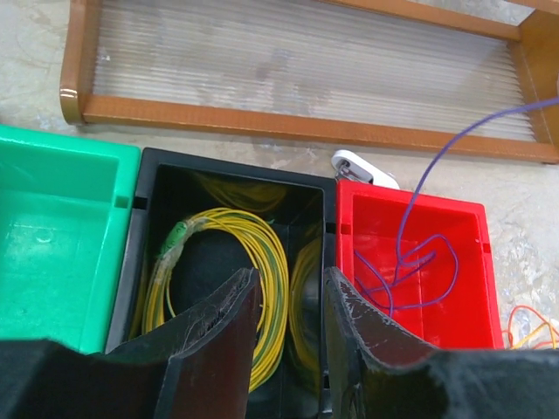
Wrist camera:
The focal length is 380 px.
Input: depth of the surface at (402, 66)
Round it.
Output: around 41 centimetres
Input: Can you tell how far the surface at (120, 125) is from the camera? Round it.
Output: around 30 centimetres
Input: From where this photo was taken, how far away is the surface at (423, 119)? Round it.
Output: around 39 centimetres
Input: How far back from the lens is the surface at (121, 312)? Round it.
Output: around 19 centimetres
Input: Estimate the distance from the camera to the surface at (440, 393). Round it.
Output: around 3 centimetres
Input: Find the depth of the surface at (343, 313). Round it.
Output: around 9 centimetres
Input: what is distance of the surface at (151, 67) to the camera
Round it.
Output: around 33 centimetres
